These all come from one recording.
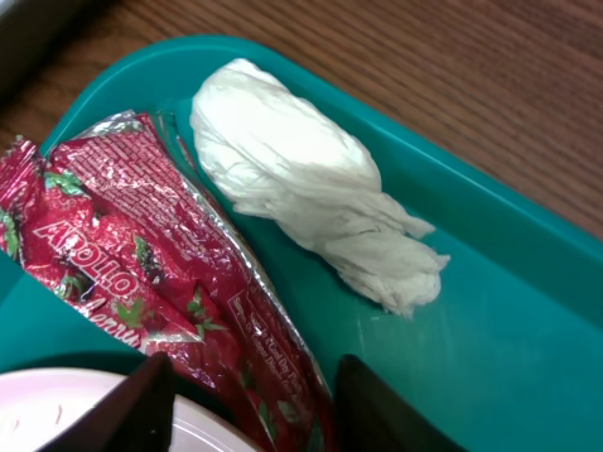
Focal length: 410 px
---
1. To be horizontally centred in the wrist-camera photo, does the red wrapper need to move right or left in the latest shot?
right
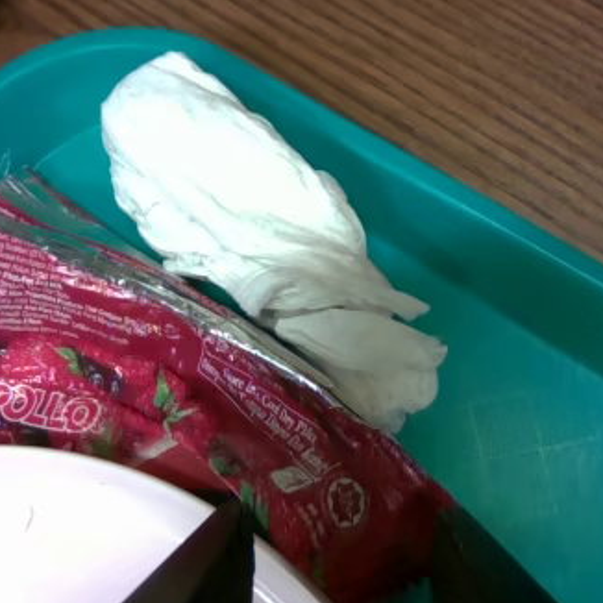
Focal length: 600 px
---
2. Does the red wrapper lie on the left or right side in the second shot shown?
left
